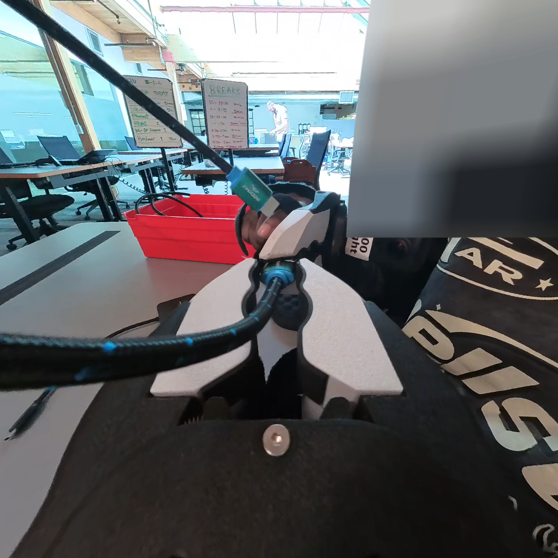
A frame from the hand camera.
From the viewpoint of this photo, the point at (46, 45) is 3.11m away.
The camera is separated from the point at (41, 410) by 0.23m.
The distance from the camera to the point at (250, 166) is 1.93m.
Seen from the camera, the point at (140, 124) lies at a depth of 1.29m.
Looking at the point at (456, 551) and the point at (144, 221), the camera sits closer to the point at (456, 551).
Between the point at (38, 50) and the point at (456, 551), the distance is 7.04m.
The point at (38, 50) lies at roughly 4.05m from the camera.
